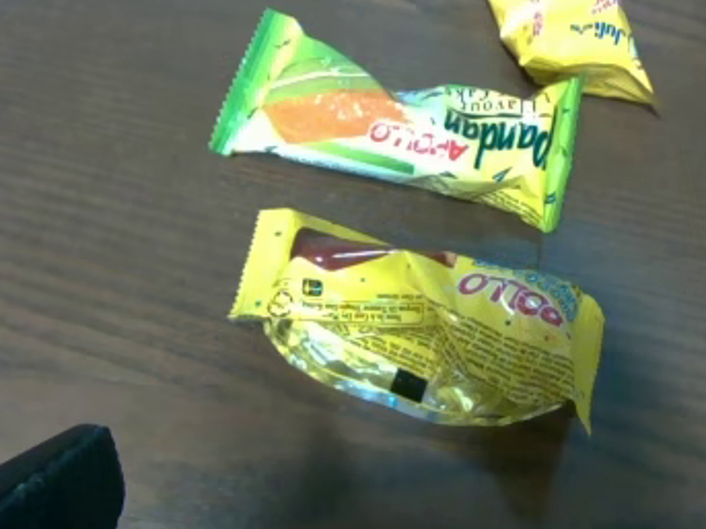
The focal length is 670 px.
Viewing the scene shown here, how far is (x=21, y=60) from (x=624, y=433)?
0.830ft

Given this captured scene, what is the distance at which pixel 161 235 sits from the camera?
0.743 ft

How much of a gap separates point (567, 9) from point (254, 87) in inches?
4.84

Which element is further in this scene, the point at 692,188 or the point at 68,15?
the point at 68,15

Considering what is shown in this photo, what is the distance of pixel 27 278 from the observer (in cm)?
21.9

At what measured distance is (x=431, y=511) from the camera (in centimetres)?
18.5

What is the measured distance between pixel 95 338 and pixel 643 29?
251mm

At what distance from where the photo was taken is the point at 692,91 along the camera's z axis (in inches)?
10.34

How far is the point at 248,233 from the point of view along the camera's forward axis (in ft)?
0.746

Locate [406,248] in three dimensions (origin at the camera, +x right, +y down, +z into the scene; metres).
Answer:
(0.018, -0.006, 0.225)

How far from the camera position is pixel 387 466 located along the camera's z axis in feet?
0.627

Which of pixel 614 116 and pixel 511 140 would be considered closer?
pixel 511 140

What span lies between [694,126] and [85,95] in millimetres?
236

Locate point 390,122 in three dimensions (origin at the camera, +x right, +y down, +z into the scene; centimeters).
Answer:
(1.3, -4.8, 22.3)

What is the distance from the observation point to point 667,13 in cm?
28.6

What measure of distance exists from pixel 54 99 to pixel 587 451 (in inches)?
8.70

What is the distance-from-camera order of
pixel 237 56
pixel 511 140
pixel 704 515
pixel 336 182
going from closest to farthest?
pixel 704 515 → pixel 511 140 → pixel 336 182 → pixel 237 56

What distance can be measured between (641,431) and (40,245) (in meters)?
0.196

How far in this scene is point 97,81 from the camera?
25.9 centimetres

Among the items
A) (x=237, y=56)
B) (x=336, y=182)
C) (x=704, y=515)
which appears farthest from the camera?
(x=237, y=56)

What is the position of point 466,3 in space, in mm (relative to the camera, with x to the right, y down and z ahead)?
(50, -115, 285)

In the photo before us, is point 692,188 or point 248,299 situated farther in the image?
point 692,188

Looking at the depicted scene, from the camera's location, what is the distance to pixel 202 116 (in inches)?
9.90
